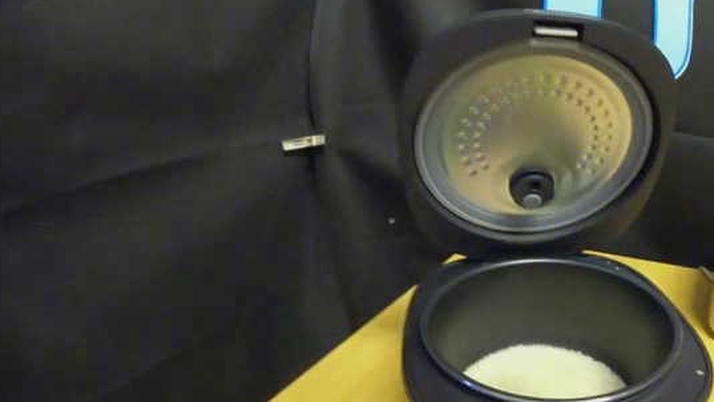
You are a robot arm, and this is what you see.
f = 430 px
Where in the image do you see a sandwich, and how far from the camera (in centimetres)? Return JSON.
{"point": null, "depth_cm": null}
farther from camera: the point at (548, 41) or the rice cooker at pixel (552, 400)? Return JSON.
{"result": "point at (548, 41)"}
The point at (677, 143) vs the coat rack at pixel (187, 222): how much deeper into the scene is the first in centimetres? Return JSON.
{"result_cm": null}
